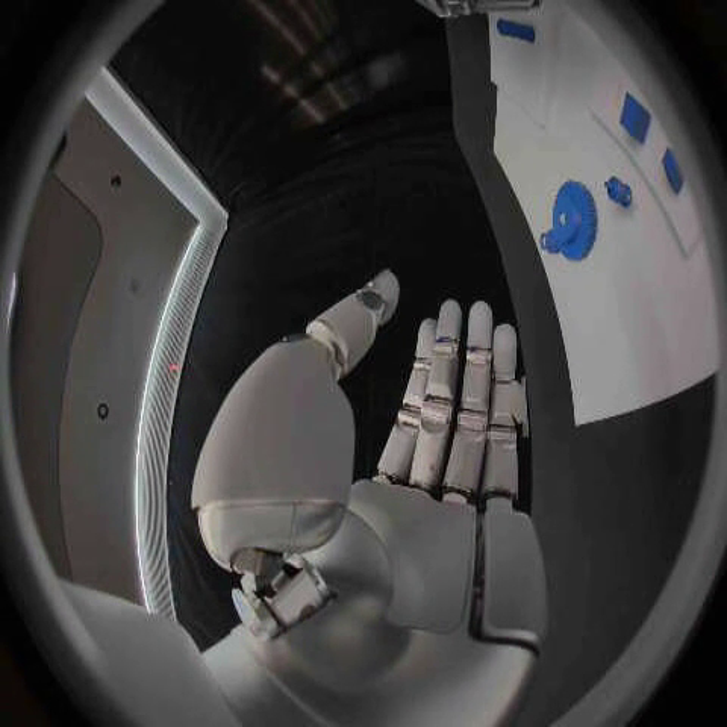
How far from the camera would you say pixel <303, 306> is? About 895 mm.
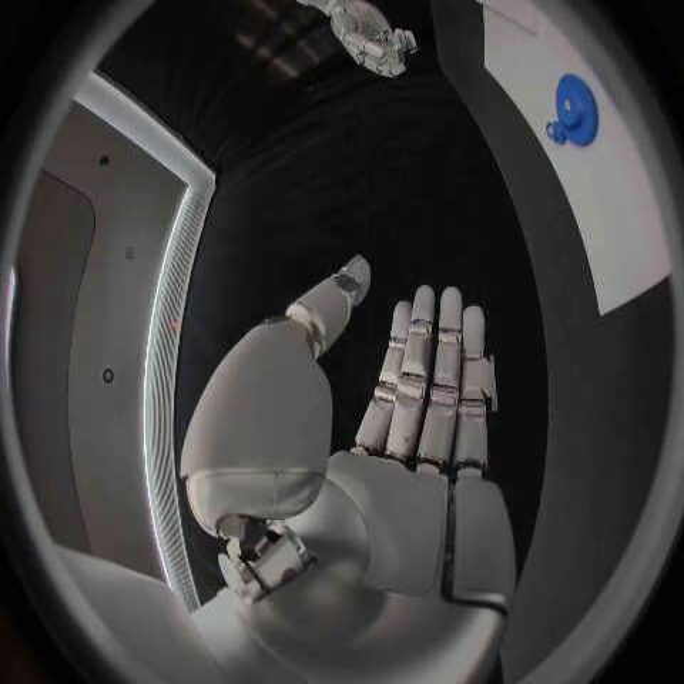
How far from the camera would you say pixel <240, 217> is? About 1057 mm.
